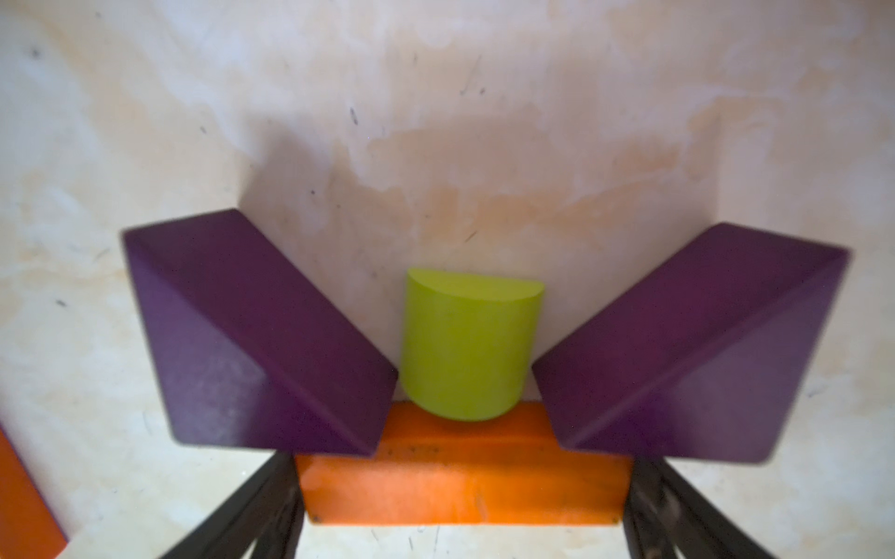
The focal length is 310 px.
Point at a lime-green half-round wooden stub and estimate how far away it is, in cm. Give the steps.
Pixel: (464, 343)
Endpoints: (402, 340), (530, 354)
Span in pixels = sqrt((530 - 402)**2 + (354 - 340)**2) = 129 px
True span ~ 3.1 cm
Distance from the camera = focal length * true span / span in pixels = 310 * 3.1 / 129 = 7.4 cm
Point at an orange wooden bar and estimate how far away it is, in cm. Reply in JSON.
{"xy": [460, 484], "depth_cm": 8.1}
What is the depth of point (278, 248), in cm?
8.3
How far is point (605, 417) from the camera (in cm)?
6.2
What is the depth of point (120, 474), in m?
0.105
